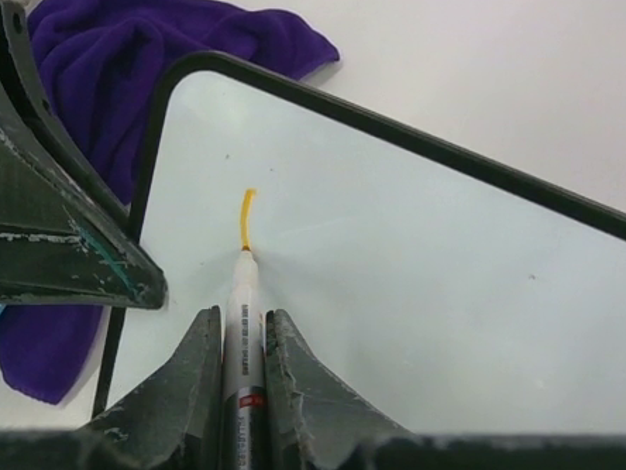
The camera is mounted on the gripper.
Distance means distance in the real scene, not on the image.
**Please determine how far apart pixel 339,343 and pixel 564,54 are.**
0.349 m.

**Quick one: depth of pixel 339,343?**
0.199 m.

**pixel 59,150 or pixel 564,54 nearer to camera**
Pixel 59,150.

